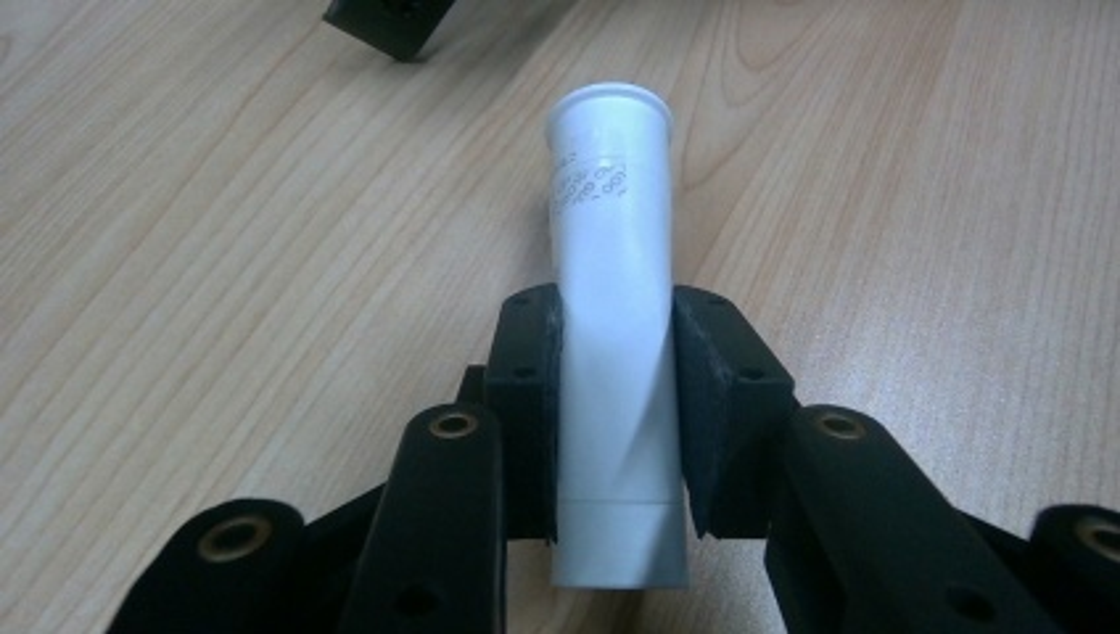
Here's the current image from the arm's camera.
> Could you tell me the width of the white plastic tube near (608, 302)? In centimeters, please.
Maybe 1.8 cm.
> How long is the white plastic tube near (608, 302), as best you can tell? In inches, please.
It measures roughly 3.3 in.
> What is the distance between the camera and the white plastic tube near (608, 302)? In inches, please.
Close to 3.7 in.
